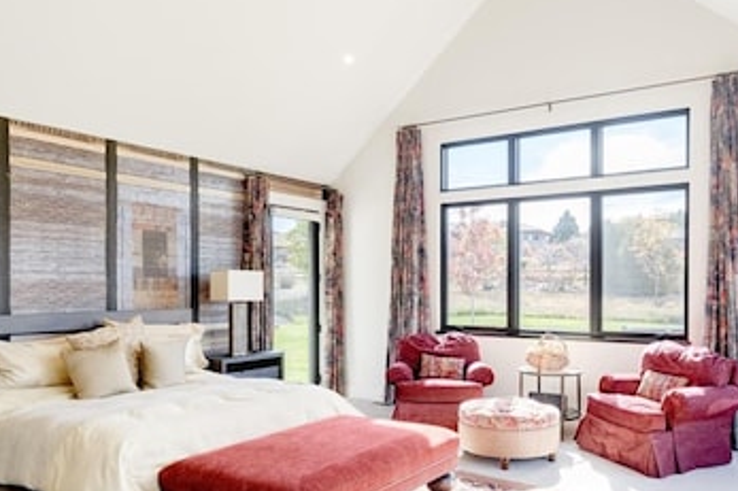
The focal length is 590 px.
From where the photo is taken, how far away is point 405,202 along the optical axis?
6825 millimetres

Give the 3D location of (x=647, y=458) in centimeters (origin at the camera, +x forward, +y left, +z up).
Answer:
(387, -198, -151)

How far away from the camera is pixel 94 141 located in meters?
5.33

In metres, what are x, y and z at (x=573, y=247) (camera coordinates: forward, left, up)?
(5.78, -2.07, -0.04)

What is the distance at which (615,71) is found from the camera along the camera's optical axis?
18.2 ft

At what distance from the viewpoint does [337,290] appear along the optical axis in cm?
724

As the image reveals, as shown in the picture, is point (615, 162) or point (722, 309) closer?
point (722, 309)

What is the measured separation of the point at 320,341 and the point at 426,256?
175 cm

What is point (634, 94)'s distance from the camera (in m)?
5.45

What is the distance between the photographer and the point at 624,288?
5.43 meters

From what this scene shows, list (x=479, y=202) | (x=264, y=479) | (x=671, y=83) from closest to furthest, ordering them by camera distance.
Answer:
(x=264, y=479) → (x=671, y=83) → (x=479, y=202)

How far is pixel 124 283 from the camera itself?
543 cm

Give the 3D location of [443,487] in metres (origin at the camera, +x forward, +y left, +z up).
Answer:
(3.42, -0.46, -1.48)

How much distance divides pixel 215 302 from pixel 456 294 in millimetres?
2575

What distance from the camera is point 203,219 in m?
6.17

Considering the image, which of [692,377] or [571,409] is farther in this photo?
[571,409]

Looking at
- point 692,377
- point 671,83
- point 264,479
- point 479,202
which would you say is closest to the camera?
point 264,479

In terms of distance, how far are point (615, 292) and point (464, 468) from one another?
8.05 feet

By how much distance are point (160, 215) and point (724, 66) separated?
5231mm

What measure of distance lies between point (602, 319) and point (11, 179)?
5153 mm

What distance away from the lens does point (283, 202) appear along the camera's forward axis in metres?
6.95

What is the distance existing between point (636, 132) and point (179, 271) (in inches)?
180

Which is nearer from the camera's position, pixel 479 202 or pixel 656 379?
pixel 656 379
